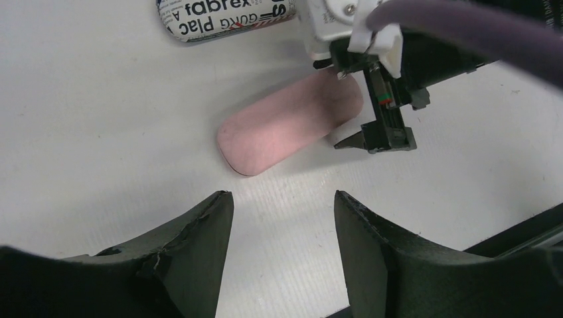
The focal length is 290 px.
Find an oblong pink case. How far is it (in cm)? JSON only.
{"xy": [294, 117], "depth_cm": 29.0}
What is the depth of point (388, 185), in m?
0.325
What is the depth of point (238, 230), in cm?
27.9
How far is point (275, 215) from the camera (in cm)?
29.0
